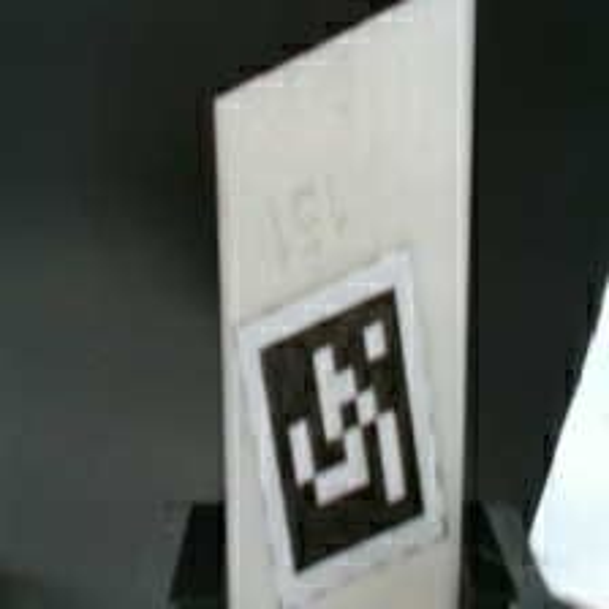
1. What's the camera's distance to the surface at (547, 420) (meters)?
0.131 meters
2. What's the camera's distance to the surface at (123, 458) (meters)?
0.116 meters
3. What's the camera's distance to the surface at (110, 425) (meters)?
0.114 meters
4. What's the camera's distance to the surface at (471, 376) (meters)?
0.125 meters
